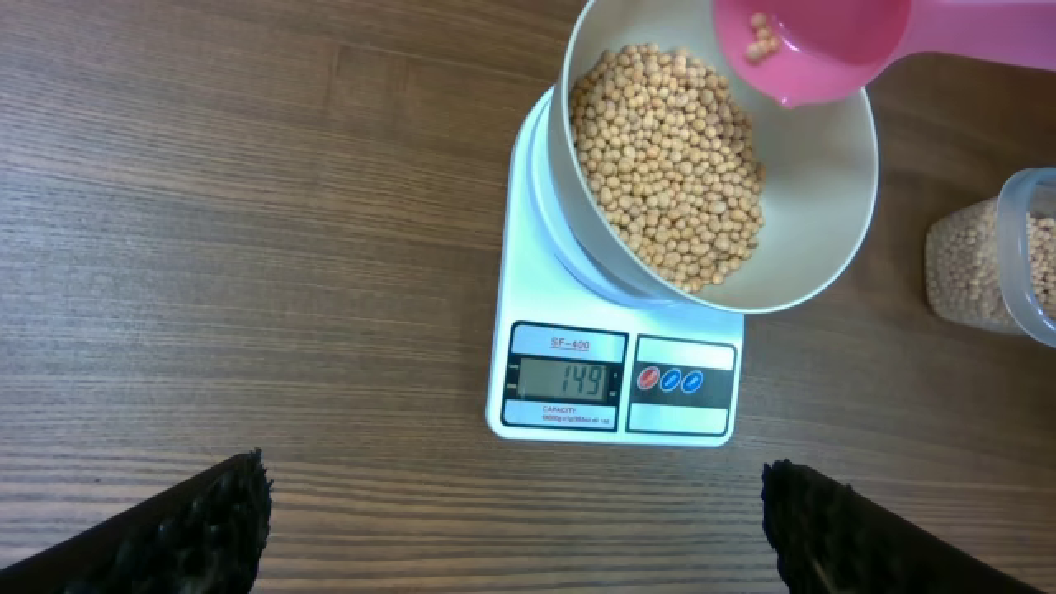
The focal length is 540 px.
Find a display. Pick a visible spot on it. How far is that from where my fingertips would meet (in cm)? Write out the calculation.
Where the fingertips would meet: pixel (525, 487), depth: about 9.5 cm
Display: pixel (558, 380), depth: about 28.6 cm
Ahead = object depth - fingertip depth = 28.6 - 9.5 = 19.1 cm
Right of the fingertips: about 1.6 cm
Down from the fingertips: about 1.0 cm
Total distance = sqrt(ahead^2 + right^2 + down^2) = sqrt(19.1^2 + 1.6^2 + 1.0^2) = 19.2 cm
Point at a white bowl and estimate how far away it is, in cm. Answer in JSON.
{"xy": [815, 139], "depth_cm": 28.4}
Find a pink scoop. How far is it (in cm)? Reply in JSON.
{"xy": [845, 35], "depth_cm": 20.2}
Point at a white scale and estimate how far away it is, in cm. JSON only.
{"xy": [614, 360], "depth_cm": 29.6}
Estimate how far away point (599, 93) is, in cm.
26.9
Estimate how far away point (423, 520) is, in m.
0.274
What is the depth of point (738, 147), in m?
0.298
